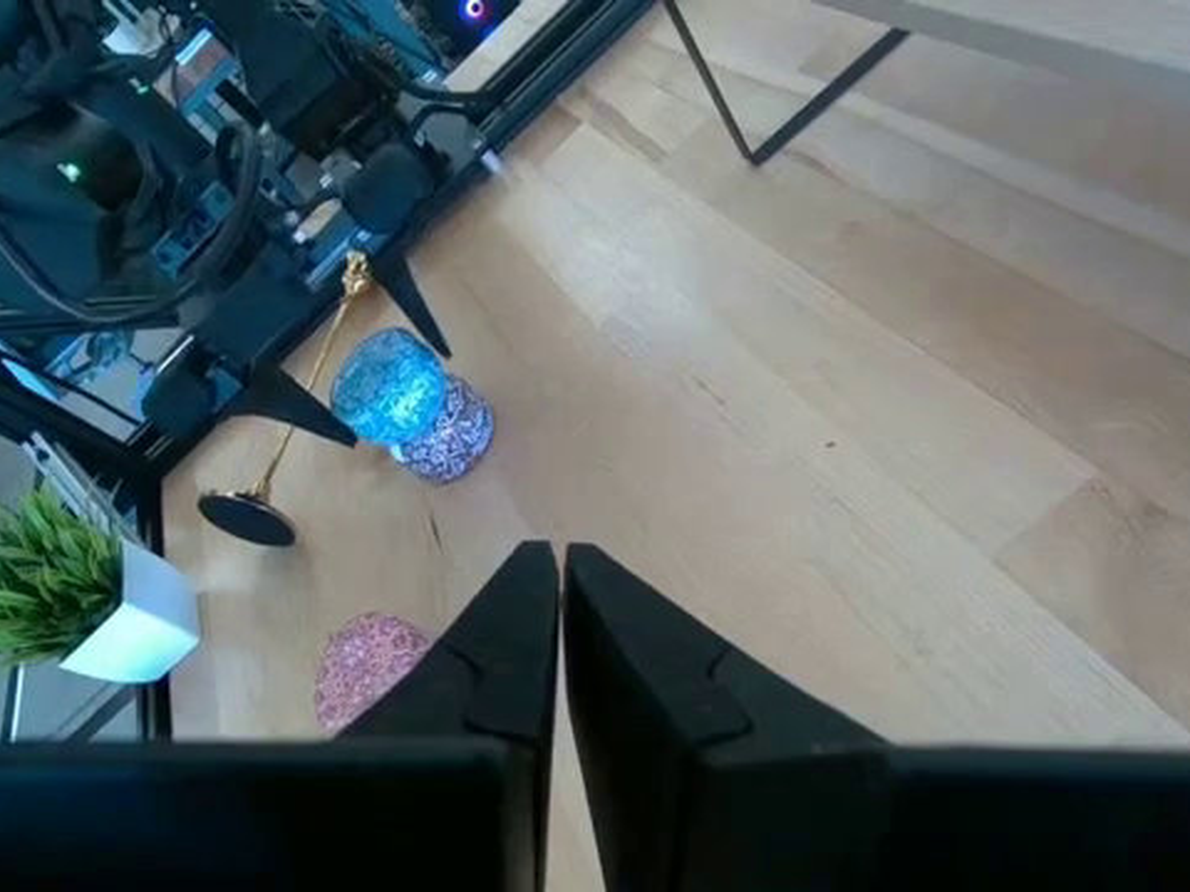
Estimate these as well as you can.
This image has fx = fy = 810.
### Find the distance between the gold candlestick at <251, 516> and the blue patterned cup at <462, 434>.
6.3 inches or so.

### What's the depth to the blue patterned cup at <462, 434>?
Depth: 18.0 inches.

